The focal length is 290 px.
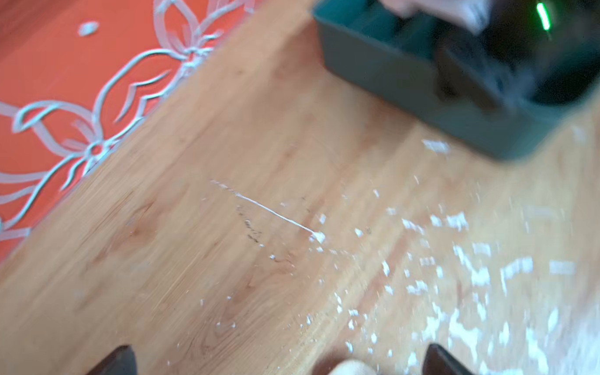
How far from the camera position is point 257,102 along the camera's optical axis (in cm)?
45.4

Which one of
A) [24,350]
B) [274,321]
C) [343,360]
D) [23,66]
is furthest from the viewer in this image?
[23,66]

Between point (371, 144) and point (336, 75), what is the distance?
0.427 ft

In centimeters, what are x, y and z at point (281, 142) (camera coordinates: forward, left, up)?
(41.0, 2.8, 5.8)

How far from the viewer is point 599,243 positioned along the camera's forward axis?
0.29m

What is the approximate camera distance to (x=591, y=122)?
13.62 inches

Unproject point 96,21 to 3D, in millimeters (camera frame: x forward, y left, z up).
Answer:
(399, 292, 222)

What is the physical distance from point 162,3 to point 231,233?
37.4cm

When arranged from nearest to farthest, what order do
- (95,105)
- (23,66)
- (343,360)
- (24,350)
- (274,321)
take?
(343,360)
(274,321)
(24,350)
(23,66)
(95,105)

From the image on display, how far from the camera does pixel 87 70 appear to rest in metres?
0.41

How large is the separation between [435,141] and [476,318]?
7.31 inches

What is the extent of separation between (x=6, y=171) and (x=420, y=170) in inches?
21.94

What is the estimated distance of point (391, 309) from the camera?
0.29 m

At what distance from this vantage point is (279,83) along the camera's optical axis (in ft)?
1.52

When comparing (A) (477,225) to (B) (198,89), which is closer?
(A) (477,225)

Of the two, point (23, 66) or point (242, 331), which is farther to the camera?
point (23, 66)

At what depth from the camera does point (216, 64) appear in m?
0.52

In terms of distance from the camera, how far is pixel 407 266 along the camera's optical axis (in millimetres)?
307

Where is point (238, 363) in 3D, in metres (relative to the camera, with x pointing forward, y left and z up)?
(0.290, 0.063, -0.166)

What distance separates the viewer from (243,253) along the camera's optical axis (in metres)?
0.34

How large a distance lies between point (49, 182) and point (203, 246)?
29.9 cm

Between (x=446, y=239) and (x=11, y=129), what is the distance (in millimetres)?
560

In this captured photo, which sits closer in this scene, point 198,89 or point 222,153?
point 222,153
